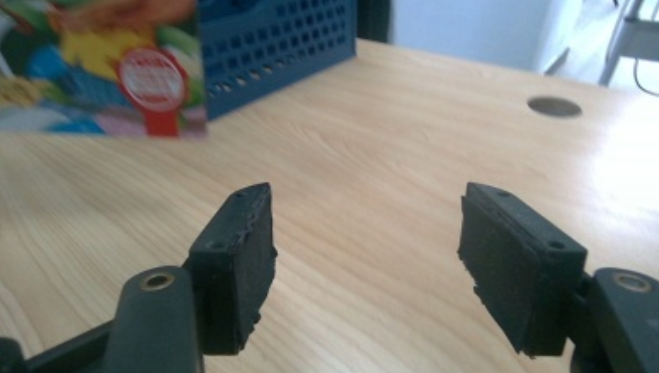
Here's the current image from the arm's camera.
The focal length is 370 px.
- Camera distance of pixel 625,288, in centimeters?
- 5.9 centimeters
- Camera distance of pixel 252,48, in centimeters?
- 39.0 centimeters
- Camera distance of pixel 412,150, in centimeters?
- 31.9 centimeters
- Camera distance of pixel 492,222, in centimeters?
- 8.1 centimeters
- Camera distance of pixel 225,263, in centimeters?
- 6.7 centimeters
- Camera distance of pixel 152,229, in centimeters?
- 25.5 centimeters
